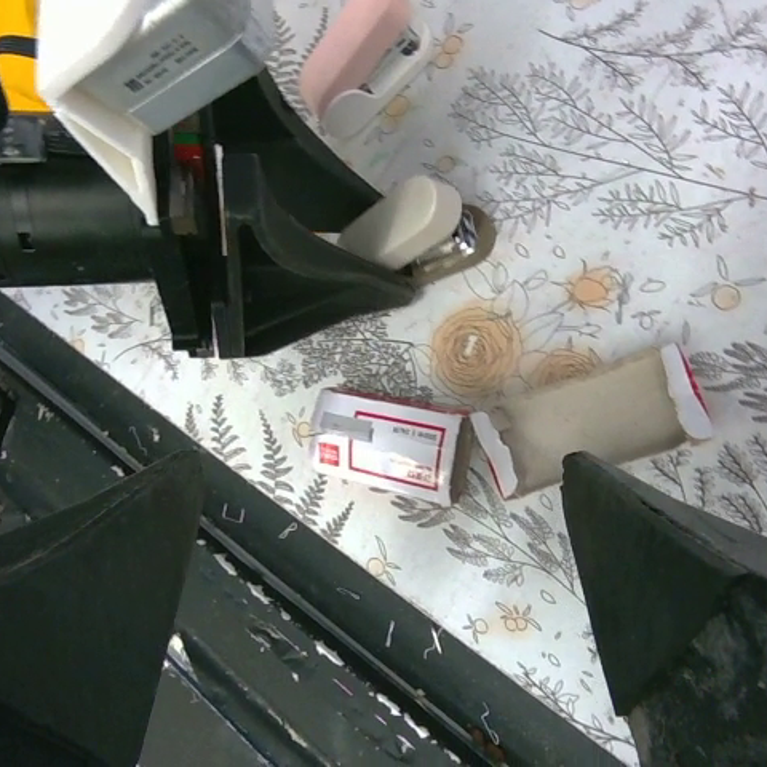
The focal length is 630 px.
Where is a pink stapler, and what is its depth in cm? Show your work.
Location: (376, 47)
Edge pixels: (330, 29), (395, 94)
Apparent span = sqrt((395 - 330)**2 + (94 - 29)**2) = 92 px
Physical span ~ 4.1 cm
Distance = focal length * physical span / apparent span = 630 * 4.1 / 92 = 28.1 cm
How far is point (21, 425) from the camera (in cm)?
39.5
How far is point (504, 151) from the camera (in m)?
0.273
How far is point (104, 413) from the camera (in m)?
0.374
